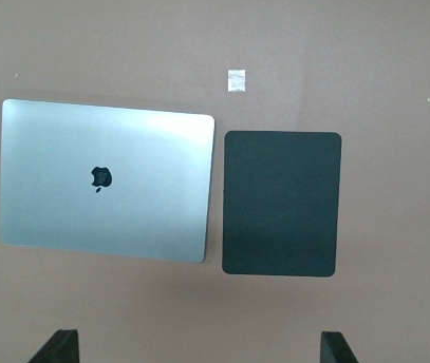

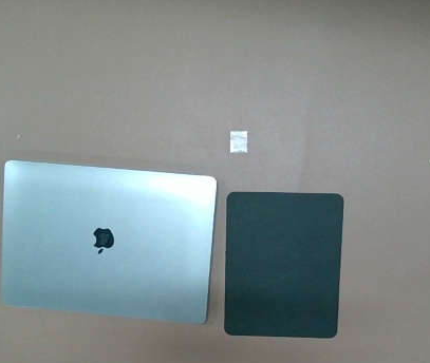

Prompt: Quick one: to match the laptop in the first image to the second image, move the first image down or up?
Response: down

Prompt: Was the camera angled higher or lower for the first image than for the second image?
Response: lower

